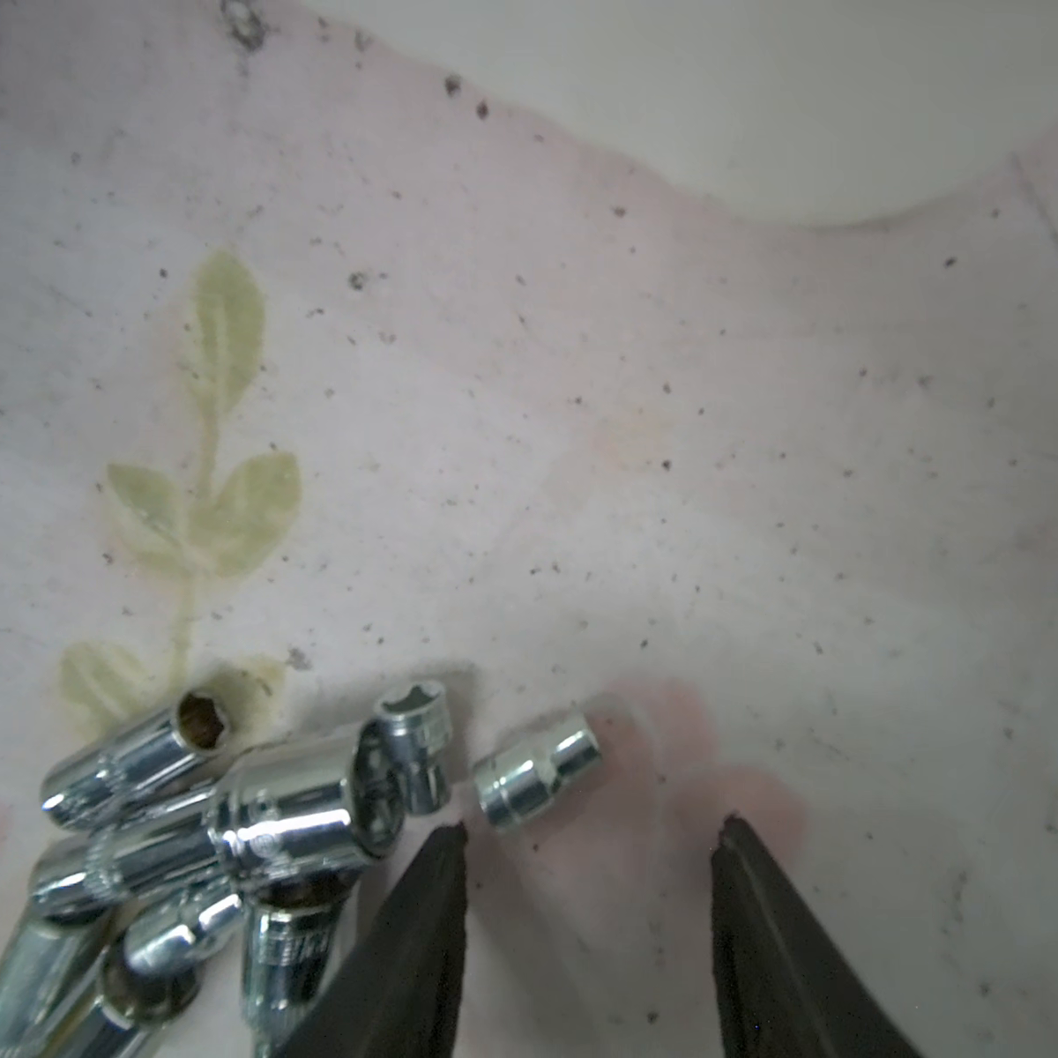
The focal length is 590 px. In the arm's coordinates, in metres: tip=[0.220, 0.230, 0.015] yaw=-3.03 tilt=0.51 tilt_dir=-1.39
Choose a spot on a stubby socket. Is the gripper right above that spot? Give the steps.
Stubby socket: pixel (416, 725)
Going straight down, the gripper lands at: (585, 842)
Error right in the picture: about -0.027 m
Error up in the picture: about 0.020 m
Picture right, in the arm's axes = (cos(yaw), sin(yaw)) = (cos(-3.03), sin(-3.03)) = (-0.994, -0.111)
Picture up, in the arm's axes = (-sin(yaw), cos(yaw)) = (0.111, -0.994)
Move = error right * picture right + error up * picture up = -0.027 * (-0.994, -0.111) + 0.020 * (0.111, -0.994) = (0.029, -0.017) m
Goal = tip + move = (0.220, 0.230) + (0.029, -0.017) = (0.249, 0.213) m
Distance to move = sqrt(0.029^2 + (-0.017)^2) = 0.034 m
Lined up (within 0.02 m)? 0.034 >= 0.02, so no
